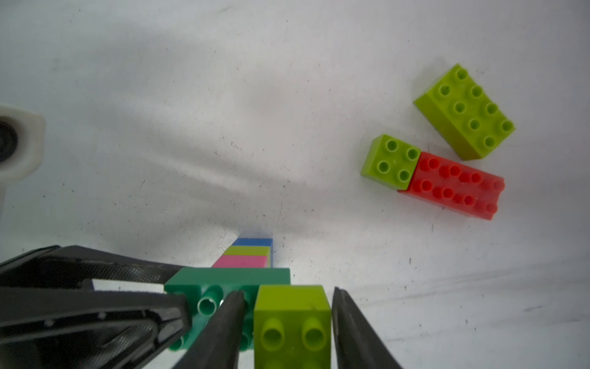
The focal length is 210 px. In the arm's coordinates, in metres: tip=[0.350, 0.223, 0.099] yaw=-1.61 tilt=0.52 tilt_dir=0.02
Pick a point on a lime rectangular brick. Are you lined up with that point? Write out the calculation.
Lime rectangular brick: pixel (466, 117)
Where the gripper would land: (288, 302)
Offset right in the picture ≈ 0.134 m
Offset up in the picture ≈ 0.102 m
Picture right, in the arm's axes = (cos(yaw), sin(yaw)) = (cos(-1.61), sin(-1.61)) = (-0.039, -0.999)
Picture up, in the arm's axes = (-sin(yaw), cos(yaw)) = (0.999, -0.039)
Move = offset right × picture right + offset up × picture up = 0.134 × (-0.039, -0.999) + 0.102 × (0.999, -0.039) = (0.097, -0.138) m
Target = tip + move = (0.350, 0.223) + (0.097, -0.138) = (0.447, 0.085) m
Length of the move = √(0.097² + (-0.138)²) = 0.169 m
Lined up (within 0.02 m)? 0.169 ≥ 0.02, so no
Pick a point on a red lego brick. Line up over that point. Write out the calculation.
Red lego brick: pixel (445, 182)
Where the gripper would land: (288, 302)
Offset right in the picture ≈ 0.117 m
Offset up in the picture ≈ 0.056 m
Picture right, in the arm's axes = (cos(yaw), sin(yaw)) = (cos(-1.61), sin(-1.61)) = (-0.039, -0.999)
Picture up, in the arm's axes = (-sin(yaw), cos(yaw)) = (0.999, -0.039)
Move = offset right × picture right + offset up × picture up = 0.117 × (-0.039, -0.999) + 0.056 × (0.999, -0.039) = (0.051, -0.119) m
Target = tip + move = (0.350, 0.223) + (0.051, -0.119) = (0.401, 0.104) m
Length of the move = √(0.051² + (-0.119)²) = 0.129 m
Lined up to begin with (within 0.02 m)? 0.129 ≥ 0.02, so no
